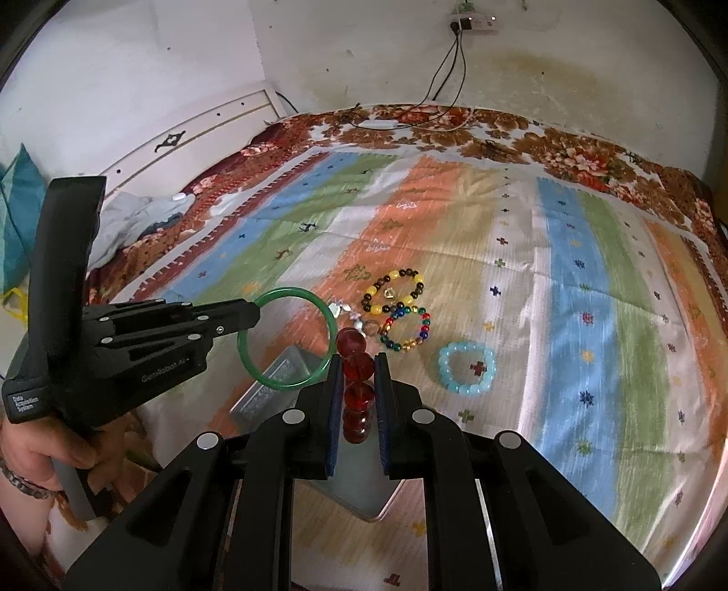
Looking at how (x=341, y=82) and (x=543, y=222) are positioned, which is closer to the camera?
(x=543, y=222)

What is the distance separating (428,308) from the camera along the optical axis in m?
0.341

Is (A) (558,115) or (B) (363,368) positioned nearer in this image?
(B) (363,368)

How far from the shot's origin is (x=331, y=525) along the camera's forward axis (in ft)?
0.582

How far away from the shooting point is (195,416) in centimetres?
25.5

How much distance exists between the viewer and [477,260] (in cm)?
38.3

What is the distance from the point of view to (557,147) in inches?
25.25

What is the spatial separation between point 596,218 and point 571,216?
0.081m

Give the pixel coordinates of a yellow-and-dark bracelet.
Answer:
(395,291)

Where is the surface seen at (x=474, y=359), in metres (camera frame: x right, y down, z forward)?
(0.122, 0.067, 0.283)

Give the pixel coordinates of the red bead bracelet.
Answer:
[357, 387]

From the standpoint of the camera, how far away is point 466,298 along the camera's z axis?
0.342 m

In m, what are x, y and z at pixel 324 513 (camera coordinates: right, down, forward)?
(-0.033, 0.185, 0.187)

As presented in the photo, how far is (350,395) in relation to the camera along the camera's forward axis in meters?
0.118

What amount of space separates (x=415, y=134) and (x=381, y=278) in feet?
2.255

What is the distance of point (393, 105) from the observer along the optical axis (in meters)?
0.937

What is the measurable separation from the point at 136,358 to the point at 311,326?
0.248m

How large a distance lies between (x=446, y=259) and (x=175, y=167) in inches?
39.35

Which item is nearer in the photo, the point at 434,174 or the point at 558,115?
the point at 434,174
